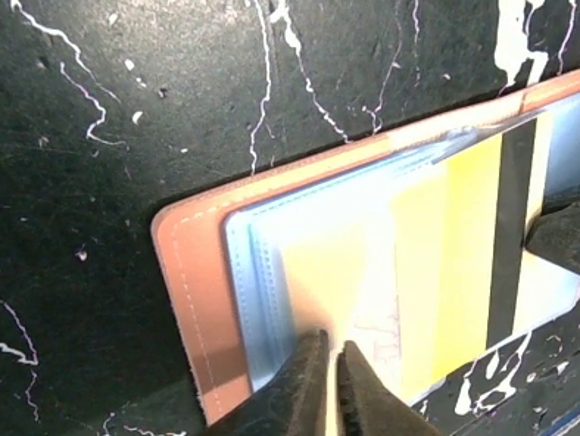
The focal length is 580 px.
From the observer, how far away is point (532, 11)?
143 mm

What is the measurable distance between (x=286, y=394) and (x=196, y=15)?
67 millimetres

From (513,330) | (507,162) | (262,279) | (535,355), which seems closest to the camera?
(262,279)

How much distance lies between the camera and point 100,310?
123mm

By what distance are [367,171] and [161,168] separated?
48 mm

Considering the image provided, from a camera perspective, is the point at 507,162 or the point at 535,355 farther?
the point at 535,355

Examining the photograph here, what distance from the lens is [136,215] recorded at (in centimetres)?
11.6

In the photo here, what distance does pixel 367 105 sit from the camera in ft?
0.433

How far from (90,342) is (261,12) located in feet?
0.249

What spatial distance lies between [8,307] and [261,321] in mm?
54

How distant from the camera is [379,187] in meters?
0.138

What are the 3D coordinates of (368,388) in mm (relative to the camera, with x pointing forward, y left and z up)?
(102, -14, -31)

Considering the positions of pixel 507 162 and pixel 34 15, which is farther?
pixel 507 162

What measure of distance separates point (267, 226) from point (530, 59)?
8.4 centimetres

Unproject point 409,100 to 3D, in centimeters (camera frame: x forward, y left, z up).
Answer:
(13.7, -2.8, 2.7)

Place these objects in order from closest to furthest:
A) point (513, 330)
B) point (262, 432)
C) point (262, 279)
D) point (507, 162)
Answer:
point (262, 432) → point (262, 279) → point (507, 162) → point (513, 330)

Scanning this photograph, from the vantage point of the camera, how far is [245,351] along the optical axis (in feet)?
0.467

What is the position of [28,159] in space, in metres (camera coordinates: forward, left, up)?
(0.102, 0.044, 0.010)

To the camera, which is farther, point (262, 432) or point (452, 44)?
point (452, 44)

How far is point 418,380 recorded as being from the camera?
0.185 m

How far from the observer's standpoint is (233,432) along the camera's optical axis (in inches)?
3.24

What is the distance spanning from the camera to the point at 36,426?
0.423 ft
